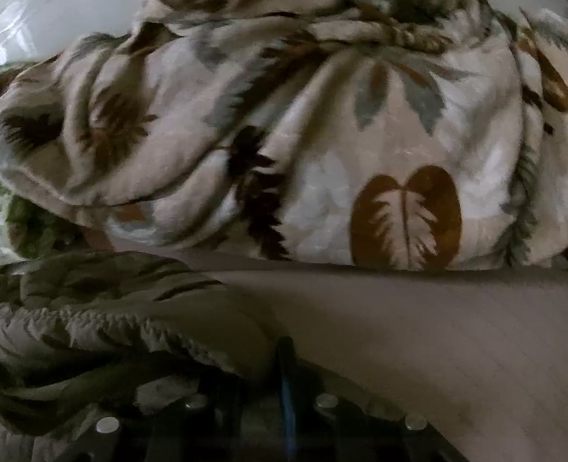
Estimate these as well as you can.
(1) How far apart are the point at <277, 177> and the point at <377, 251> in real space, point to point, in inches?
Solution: I'd say 4.7 in.
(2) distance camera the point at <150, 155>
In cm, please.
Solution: That's 27.4 cm.
